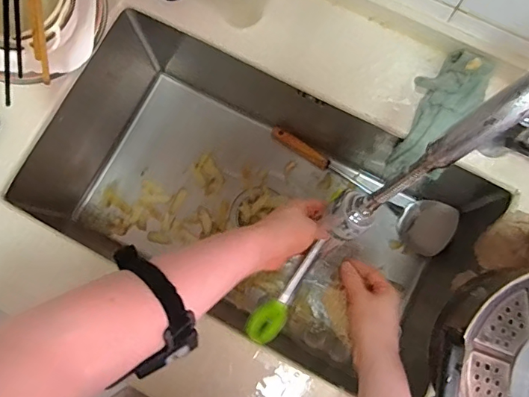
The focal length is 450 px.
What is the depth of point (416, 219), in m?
0.770
